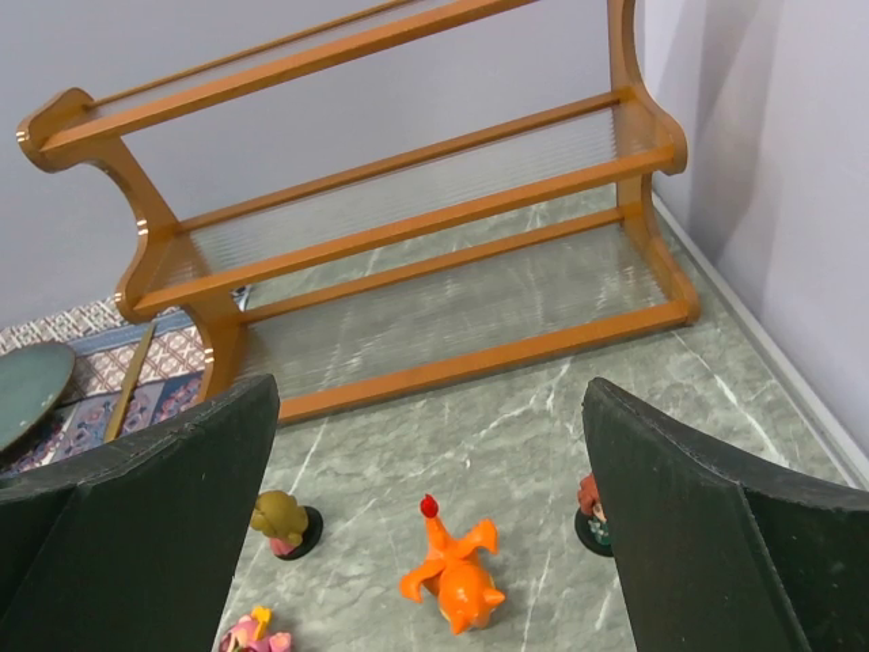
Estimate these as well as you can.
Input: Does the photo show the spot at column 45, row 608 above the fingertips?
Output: no
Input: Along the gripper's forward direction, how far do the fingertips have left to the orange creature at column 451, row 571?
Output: 0.021 m
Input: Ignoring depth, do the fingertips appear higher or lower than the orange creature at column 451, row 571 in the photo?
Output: higher
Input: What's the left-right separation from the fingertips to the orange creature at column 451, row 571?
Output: 0.010 m right
